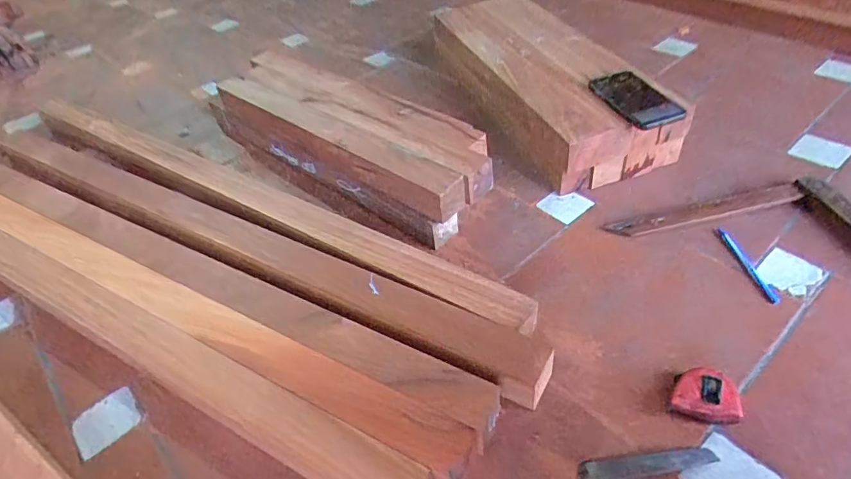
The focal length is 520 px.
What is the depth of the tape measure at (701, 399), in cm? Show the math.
Edge pixels: (668, 397), (741, 397)
Physical span across the view: about 7.8 cm
Span in the image = 741 - 668 = 73 px
Distance = focal length * physical span / span in the image = 520 * 7.8 / 73 = 55.6 cm
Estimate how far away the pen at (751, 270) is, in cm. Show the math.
Edge pixels: (717, 228), (778, 303)
Physical span across the view: about 13.2 cm
Span in the image = sqrt((778 - 717)^2 + (303 - 228)^2) = 97 px
Distance = focal length * physical span / span in the image = 520 * 13.2 / 97 = 70.8 cm
